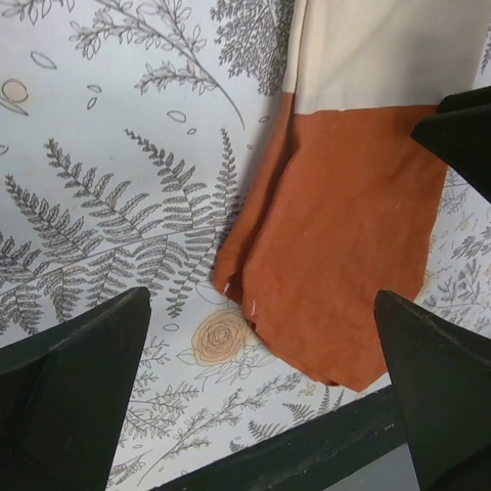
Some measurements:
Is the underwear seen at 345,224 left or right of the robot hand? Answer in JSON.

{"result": "right"}

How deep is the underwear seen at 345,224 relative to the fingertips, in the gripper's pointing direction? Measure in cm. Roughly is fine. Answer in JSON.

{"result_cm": 9}

